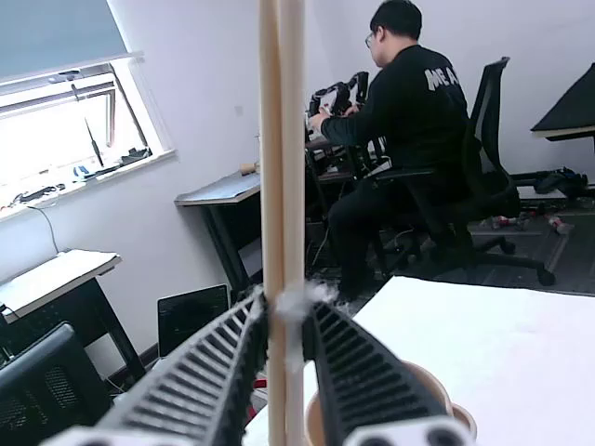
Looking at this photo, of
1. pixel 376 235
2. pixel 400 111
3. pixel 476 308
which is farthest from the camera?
pixel 376 235

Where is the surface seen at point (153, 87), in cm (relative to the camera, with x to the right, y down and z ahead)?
(-74.1, -70.0, 216.7)

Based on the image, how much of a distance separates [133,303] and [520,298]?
72.55 inches

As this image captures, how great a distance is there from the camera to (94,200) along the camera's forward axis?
195.1 cm

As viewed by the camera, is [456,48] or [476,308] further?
[456,48]

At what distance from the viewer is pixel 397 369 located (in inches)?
3.77

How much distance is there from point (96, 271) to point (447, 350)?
130.3cm

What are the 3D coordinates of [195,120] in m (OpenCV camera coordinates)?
(-0.561, -0.568, 2.304)

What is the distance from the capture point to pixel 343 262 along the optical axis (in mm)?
2028

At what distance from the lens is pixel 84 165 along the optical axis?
6.661 ft

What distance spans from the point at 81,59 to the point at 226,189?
0.88 meters

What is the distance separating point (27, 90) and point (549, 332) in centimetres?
215.8

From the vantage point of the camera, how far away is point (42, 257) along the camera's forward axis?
1797 millimetres

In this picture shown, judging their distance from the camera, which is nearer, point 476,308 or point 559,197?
point 476,308

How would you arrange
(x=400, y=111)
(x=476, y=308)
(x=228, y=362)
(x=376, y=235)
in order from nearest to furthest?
(x=228, y=362) → (x=476, y=308) → (x=400, y=111) → (x=376, y=235)

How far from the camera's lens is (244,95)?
250.5cm

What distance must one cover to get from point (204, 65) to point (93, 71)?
1.904 feet

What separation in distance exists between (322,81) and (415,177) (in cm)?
136.1

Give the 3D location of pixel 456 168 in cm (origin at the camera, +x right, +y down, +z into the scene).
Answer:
(62.5, -21.9, 166.5)

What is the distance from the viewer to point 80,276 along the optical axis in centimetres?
143.5

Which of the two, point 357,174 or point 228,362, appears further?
point 357,174

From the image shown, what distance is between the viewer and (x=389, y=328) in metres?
0.58

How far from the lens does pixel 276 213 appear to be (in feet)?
0.39
